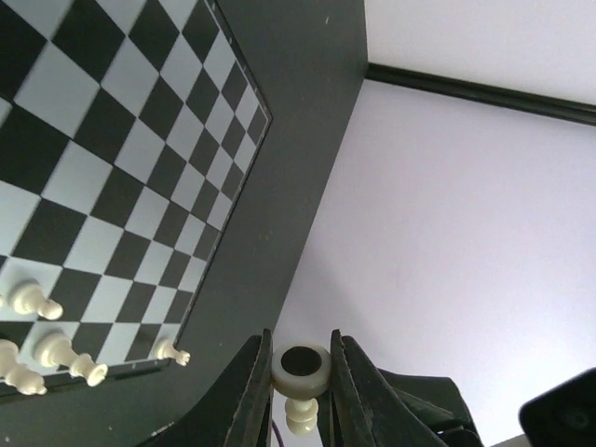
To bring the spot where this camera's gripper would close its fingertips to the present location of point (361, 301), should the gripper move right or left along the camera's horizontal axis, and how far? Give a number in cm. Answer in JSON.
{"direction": "right", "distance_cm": 12.9}

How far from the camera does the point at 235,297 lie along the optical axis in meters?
0.49

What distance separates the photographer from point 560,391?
15.2cm

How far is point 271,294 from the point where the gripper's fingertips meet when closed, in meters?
0.56

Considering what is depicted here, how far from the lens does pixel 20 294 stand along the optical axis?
0.18 meters

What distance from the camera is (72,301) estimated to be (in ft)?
0.71

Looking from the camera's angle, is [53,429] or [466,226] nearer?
[53,429]

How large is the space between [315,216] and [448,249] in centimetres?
28.0

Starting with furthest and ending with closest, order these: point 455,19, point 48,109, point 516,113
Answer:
point 516,113 > point 455,19 > point 48,109

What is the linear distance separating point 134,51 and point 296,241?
0.52m

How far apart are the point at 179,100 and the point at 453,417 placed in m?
0.24

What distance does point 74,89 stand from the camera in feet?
0.58

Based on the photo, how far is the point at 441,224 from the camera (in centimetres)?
75.7

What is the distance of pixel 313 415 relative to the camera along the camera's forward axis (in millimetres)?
96

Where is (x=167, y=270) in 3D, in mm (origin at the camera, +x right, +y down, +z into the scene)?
(-108, 36, 298)

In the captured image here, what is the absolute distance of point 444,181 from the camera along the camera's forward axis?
774 mm

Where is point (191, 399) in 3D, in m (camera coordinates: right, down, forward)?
(-0.138, 0.220, 0.462)

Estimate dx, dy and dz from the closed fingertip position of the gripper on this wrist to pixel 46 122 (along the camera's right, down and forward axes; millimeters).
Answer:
(-119, -82, 73)

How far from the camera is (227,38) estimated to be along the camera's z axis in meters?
0.28

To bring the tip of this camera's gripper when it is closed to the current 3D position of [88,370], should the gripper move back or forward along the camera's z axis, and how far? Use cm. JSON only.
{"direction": "forward", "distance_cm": 10.2}

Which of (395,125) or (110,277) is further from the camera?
(395,125)

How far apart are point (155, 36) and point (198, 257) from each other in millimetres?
188

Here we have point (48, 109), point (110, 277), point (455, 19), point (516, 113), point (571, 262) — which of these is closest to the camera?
point (48, 109)

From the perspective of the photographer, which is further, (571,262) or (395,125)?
(395,125)

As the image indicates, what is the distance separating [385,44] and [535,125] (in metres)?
0.36

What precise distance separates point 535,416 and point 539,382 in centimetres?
64.7

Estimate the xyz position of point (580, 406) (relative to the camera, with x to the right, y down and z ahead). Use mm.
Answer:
(110, 70, 142)
